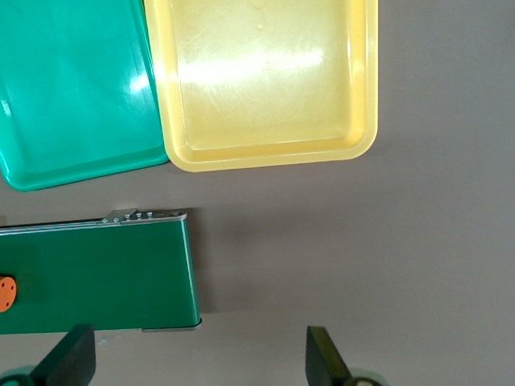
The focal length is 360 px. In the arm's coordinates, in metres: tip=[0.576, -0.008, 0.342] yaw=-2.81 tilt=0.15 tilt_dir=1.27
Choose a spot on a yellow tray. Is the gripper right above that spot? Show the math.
Yellow tray: at (266, 62)
Where the gripper would land: (241, 188)
Error right in the image ≈ 0.033 m
Error up in the image ≈ 0.162 m
Image right, in the arm's axes = (cos(yaw), sin(yaw)) = (cos(-2.81), sin(-2.81)) = (-0.946, -0.326)
Image up, in the arm's axes = (-sin(yaw), cos(yaw)) = (0.326, -0.946)
Move = error right * image right + error up * image up = 0.033 * (-0.946, -0.326) + 0.162 * (0.326, -0.946) = (0.022, -0.164) m
New position = tip + move = (0.576, -0.008) + (0.022, -0.164) = (0.598, -0.172) m
Length of the move = sqrt(0.022^2 + (-0.164)^2) = 0.165 m
Lined up (within 0.02 m)? 0.165 >= 0.02, so no
